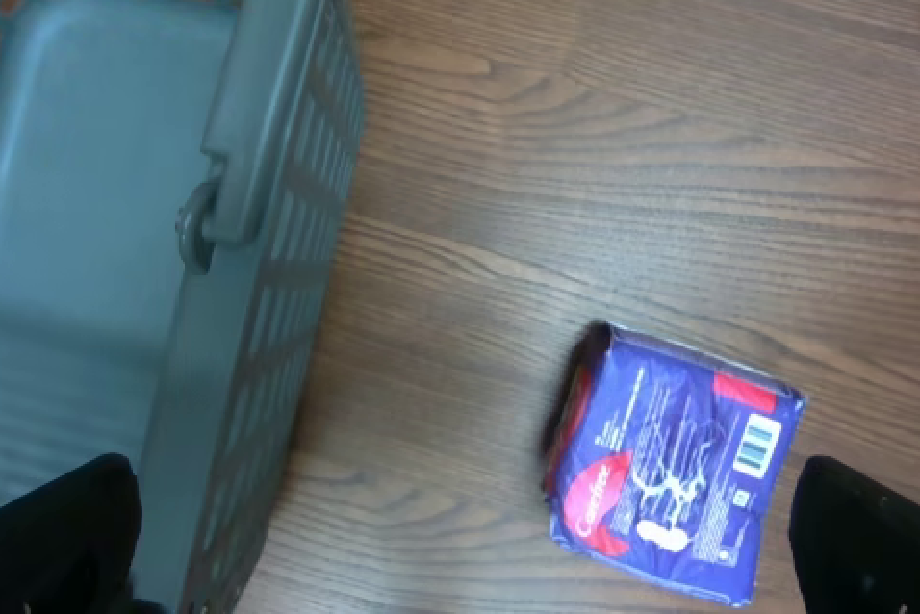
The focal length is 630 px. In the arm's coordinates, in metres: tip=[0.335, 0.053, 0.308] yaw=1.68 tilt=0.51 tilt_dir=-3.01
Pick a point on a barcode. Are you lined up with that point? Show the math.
Barcode: at (763, 432)
Going straight down, the gripper lands at: (458, 346)
Offset right in the image ≈ 0.171 m
Offset up in the image ≈ -0.041 m
Image right, in the arm's axes = (cos(yaw), sin(yaw)) = (cos(1.68), sin(1.68)) = (-0.109, 0.994)
Image up, in the arm's axes = (-sin(yaw), cos(yaw)) = (-0.994, -0.109)
Move = offset right × image right + offset up × image up = 0.171 × (-0.109, 0.994) + (-0.041) × (-0.994, -0.109) = (0.022, 0.174) m
Goal = tip + move = (0.335, 0.053) + (0.022, 0.174) = (0.357, 0.227) m
Distance to move = √(0.022² + 0.174²) = 0.175 m
Lined up (within 0.02 m)? 0.175 ≥ 0.02, so no
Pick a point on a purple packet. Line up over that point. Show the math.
Purple packet: at (680, 422)
Going straight down, the gripper lands at: (458, 346)
Offset right in the image ≈ 0.125 m
Offset up in the image ≈ -0.037 m
Image right, in the arm's axes = (cos(yaw), sin(yaw)) = (cos(1.68), sin(1.68)) = (-0.109, 0.994)
Image up, in the arm's axes = (-sin(yaw), cos(yaw)) = (-0.994, -0.109)
Move = offset right × image right + offset up × image up = 0.125 × (-0.109, 0.994) + (-0.037) × (-0.994, -0.109) = (0.023, 0.128) m
Goal = tip + move = (0.335, 0.053) + (0.023, 0.128) = (0.358, 0.181) m
Distance to move = √(0.023² + 0.128²) = 0.130 m
Lined up already (within 0.02 m)? 0.130 ≥ 0.02, so no
